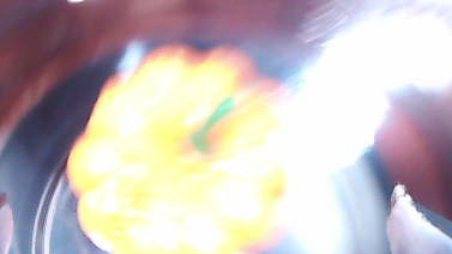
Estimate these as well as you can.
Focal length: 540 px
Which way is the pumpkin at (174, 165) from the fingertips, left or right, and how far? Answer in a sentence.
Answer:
It's 0.3 in to the left.
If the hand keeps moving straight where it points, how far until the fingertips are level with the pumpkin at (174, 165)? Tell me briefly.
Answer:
Looks like 1.6 in.
